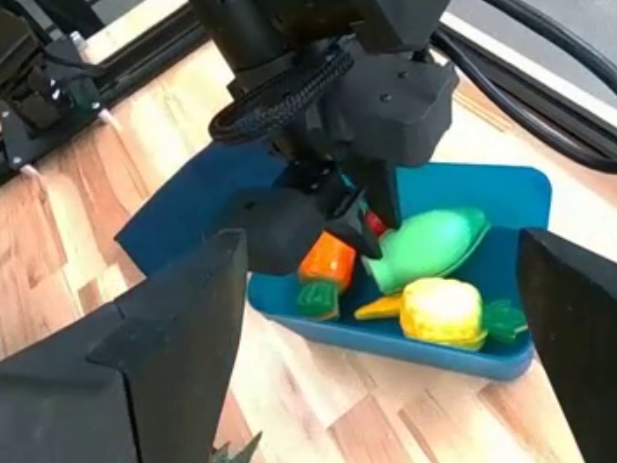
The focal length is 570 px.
| the tub @ <507, 196> L-R distance from jaws (mm; positive means left) | -108 |
| forward reach from the gripper tips to the tub @ <507, 196> (mm) | 258 |
